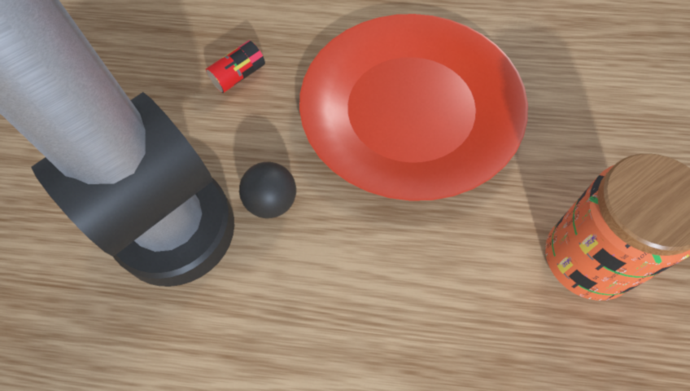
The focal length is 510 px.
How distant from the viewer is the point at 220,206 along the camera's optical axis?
49.7cm

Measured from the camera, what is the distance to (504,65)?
1.909ft

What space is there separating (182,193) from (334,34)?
323mm

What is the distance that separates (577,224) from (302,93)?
1.030 ft

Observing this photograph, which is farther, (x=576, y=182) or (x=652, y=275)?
(x=576, y=182)

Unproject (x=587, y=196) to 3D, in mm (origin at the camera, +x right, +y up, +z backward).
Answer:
(194, -1, -410)

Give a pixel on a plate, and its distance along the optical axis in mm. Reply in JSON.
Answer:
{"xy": [413, 107], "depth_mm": 578}

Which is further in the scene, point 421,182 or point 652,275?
point 421,182

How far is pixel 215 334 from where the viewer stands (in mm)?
478

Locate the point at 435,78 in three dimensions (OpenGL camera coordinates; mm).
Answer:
(105, 136, -595)

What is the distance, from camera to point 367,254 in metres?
0.508

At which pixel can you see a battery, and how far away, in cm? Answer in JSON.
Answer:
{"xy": [235, 66], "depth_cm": 58.0}

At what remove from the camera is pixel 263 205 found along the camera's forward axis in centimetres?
48.7

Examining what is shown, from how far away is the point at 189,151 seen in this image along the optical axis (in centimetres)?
39.2

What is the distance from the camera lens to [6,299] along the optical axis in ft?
1.639

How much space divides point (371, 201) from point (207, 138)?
20.0 cm

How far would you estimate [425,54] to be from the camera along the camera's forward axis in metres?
0.609

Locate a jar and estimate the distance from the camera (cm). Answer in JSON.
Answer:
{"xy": [623, 228], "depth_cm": 37.1}

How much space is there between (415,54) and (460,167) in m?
0.162

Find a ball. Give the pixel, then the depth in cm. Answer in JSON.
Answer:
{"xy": [267, 190], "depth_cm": 48.2}

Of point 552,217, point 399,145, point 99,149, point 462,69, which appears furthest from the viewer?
point 462,69
